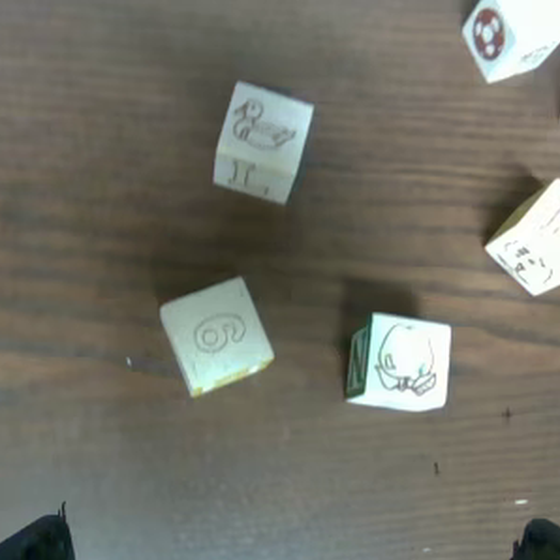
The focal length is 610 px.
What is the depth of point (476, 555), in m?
0.239
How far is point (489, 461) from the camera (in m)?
0.247
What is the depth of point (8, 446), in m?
0.216
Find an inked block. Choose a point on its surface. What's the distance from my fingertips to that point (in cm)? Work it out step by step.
Where the fingertips would meet: at (290, 552), depth ≈ 9.5 cm
Inked block: at (397, 380), depth ≈ 21.5 cm
Forward = object depth - fingertip depth = 21.5 - 9.5 = 12.0 cm
Right of the fingertips ≈ 3.6 cm
Down from the fingertips ≈ -1.8 cm
Total distance = √(forward² + right² + down²) = √(12.0² + 3.6² + (-1.8)²) = 12.7 cm
